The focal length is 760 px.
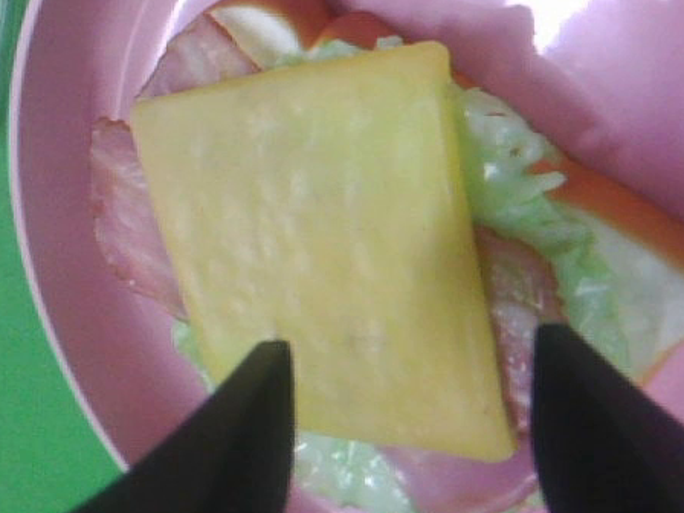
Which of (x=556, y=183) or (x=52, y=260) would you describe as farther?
(x=52, y=260)

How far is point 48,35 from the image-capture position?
7.38 inches

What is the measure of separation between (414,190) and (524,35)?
42 millimetres

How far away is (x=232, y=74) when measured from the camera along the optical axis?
16.7cm

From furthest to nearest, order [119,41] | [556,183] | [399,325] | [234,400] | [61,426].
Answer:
1. [61,426]
2. [119,41]
3. [399,325]
4. [556,183]
5. [234,400]

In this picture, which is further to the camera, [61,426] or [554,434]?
[61,426]

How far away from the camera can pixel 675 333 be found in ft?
0.473

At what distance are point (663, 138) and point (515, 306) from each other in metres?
0.045

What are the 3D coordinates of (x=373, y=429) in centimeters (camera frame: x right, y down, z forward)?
(0.7, 3.9, 17.8)

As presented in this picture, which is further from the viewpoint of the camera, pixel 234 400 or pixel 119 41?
pixel 119 41

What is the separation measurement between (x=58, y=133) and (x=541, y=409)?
0.487ft

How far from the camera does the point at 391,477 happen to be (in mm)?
183

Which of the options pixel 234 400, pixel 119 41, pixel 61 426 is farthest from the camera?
pixel 61 426

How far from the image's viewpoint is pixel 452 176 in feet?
0.468

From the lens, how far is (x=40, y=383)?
0.291 meters

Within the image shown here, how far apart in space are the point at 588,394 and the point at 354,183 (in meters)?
0.071

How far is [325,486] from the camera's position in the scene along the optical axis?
0.655 feet

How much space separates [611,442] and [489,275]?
2.56 inches

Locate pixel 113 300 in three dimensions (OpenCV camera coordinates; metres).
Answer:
(-0.064, 0.012, 0.225)

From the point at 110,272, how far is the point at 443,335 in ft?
0.362

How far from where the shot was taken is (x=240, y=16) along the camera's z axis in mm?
165

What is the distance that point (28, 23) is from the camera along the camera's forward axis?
0.603 ft

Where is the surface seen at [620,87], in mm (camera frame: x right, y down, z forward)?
(56, -34, 149)
